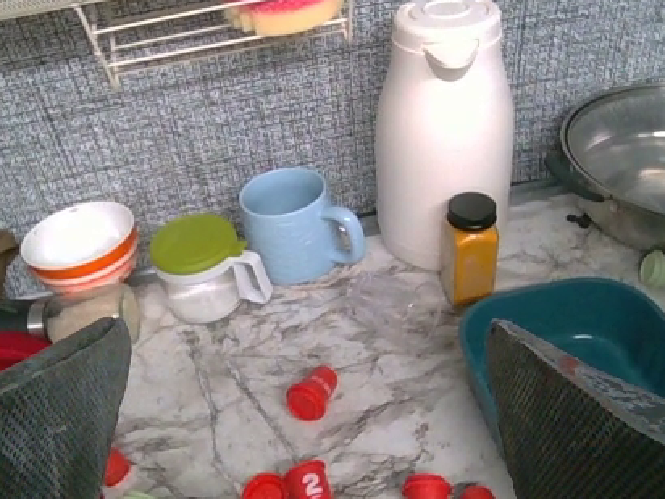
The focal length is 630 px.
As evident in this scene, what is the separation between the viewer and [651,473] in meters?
0.079

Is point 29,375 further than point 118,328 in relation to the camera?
No

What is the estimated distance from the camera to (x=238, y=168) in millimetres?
711

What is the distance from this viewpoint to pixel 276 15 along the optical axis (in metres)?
0.480

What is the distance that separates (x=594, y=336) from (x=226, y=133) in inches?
16.44

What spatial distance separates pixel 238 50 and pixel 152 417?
1.170ft

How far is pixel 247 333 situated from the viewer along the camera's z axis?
61.5 centimetres

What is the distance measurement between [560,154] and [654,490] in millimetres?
638

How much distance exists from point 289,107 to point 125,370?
562mm

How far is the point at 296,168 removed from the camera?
2.185ft

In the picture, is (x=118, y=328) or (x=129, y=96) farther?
(x=129, y=96)

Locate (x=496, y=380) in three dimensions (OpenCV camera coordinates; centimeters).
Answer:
(3.7, 3.0, 14.4)

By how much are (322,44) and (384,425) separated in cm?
37.8

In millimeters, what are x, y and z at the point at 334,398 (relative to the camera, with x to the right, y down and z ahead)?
(2, 129, 550)

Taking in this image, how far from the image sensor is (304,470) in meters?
0.463

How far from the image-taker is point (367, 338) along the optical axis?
1.964ft

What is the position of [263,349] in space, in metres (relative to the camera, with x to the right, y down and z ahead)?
(-0.065, 0.095, 0.599)

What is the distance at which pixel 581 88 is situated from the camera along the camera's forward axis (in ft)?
2.452

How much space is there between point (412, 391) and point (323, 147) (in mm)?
305

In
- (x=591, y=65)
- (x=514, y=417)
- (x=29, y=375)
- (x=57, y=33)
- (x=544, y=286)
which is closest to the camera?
(x=29, y=375)

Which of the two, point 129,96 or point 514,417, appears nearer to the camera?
point 514,417

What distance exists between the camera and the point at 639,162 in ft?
2.442

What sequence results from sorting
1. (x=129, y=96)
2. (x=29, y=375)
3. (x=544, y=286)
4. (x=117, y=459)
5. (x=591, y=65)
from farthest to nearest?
(x=591, y=65)
(x=129, y=96)
(x=544, y=286)
(x=117, y=459)
(x=29, y=375)
